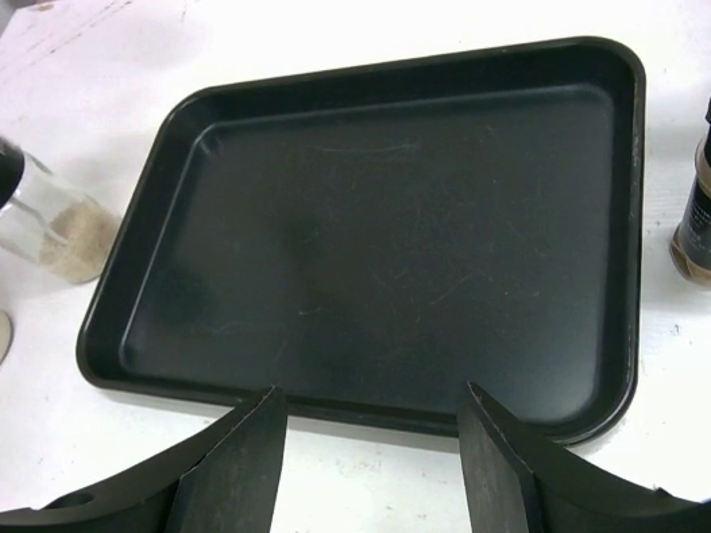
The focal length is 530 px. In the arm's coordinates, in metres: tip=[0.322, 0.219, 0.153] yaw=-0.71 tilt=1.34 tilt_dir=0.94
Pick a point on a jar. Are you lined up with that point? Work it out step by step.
Jar: pixel (12, 203)
Spot straight below the gripper: (470, 476)
Gap right in the picture ≈ -0.260 m
Gap up in the picture ≈ 0.174 m
Picture right, in the arm's axes = (cos(yaw), sin(yaw)) = (cos(-0.71), sin(-0.71)) = (0.758, -0.652)
Picture up, in the arm's axes = (-sin(yaw), cos(yaw)) = (0.652, 0.758)
Move = gap right * picture right + gap up * picture up = -0.260 * (0.758, -0.652) + 0.174 * (0.652, 0.758) = (-0.084, 0.301) m
New position = tip + move = (0.322, 0.219) + (-0.084, 0.301) = (0.238, 0.520) m
Length of the move = sqrt((-0.084)^2 + 0.301^2) = 0.313 m
Lined up (within 0.02 m)? 0.313 >= 0.02, so no
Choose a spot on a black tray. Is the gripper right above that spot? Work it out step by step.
Black tray: pixel (378, 236)
Spot straight below the gripper: (470, 476)
Gap right in the picture ≈ -0.044 m
Gap up in the picture ≈ 0.149 m
Picture right, in the arm's axes = (cos(yaw), sin(yaw)) = (cos(-0.71), sin(-0.71)) = (0.758, -0.652)
Picture up, in the arm's axes = (-sin(yaw), cos(yaw)) = (0.652, 0.758)
Move = gap right * picture right + gap up * picture up = -0.044 * (0.758, -0.652) + 0.149 * (0.652, 0.758) = (0.064, 0.142) m
New position = tip + move = (0.322, 0.219) + (0.064, 0.142) = (0.386, 0.361) m
Length of the move = sqrt(0.064^2 + 0.142^2) = 0.156 m
Lined up (within 0.02 m)? 0.156 >= 0.02, so no
